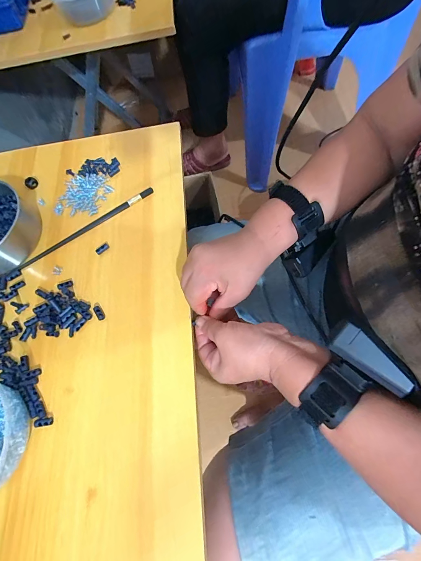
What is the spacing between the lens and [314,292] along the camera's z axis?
0.386m

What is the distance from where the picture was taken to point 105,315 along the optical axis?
0.347m

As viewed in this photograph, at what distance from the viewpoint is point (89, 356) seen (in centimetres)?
32.7

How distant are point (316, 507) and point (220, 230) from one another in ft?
1.161

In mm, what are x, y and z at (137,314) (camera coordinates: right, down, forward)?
(-92, 43, 349)

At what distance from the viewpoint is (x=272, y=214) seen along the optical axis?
305 millimetres

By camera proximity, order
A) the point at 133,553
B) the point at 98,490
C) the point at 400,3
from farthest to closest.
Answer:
the point at 400,3 > the point at 98,490 > the point at 133,553

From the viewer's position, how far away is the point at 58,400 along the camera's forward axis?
12.26 inches

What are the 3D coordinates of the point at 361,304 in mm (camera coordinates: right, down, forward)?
(136, 22, 249)

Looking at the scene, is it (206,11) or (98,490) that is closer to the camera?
(98,490)

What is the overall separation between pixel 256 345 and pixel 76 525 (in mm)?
247

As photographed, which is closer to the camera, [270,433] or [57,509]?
[57,509]

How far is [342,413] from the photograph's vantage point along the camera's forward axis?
0.220 m

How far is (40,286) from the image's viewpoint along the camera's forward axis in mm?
363

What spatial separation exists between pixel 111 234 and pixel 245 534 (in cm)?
37.6

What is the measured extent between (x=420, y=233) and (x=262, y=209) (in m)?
0.151

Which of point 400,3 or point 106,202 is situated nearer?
point 106,202

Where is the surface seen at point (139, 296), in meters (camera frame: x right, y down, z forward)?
(-0.092, 0.021, 0.357)

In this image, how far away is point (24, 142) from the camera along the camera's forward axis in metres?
0.817

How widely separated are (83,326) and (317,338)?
30.8cm

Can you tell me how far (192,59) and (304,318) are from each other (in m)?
0.695

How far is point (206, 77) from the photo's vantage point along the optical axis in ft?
2.411

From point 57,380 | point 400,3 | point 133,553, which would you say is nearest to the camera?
point 133,553
